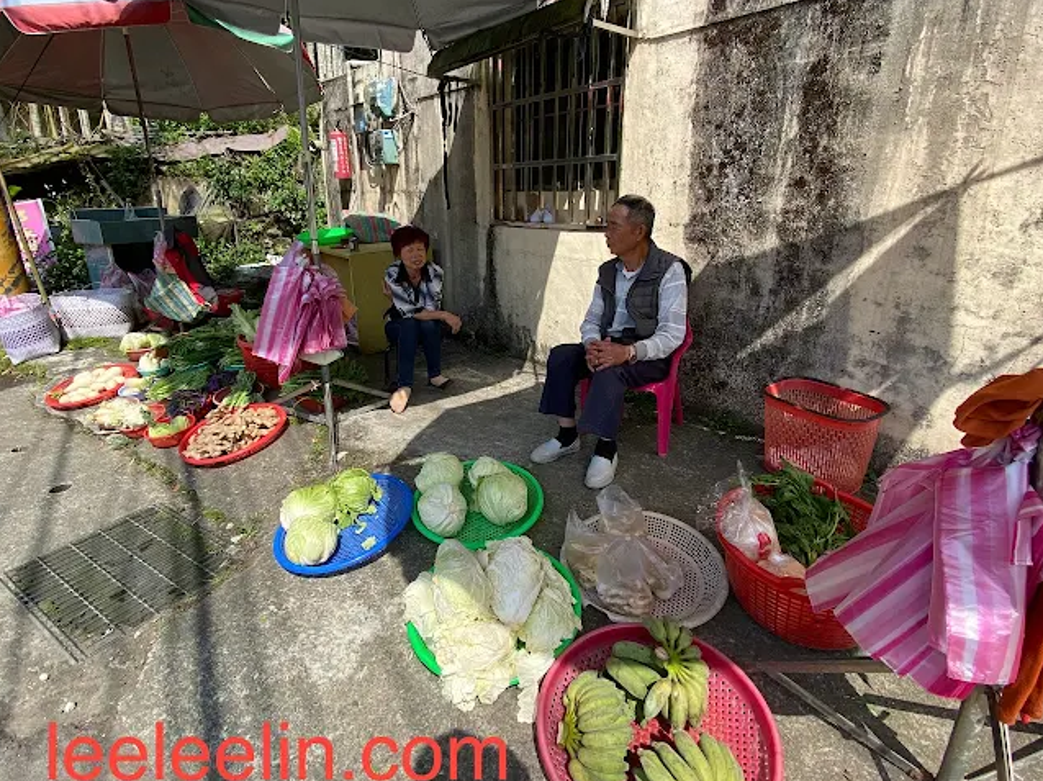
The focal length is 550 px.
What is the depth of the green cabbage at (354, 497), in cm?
289.3
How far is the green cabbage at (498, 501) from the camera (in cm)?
287.1
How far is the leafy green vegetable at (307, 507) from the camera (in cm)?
279.6
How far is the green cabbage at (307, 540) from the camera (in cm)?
260.2
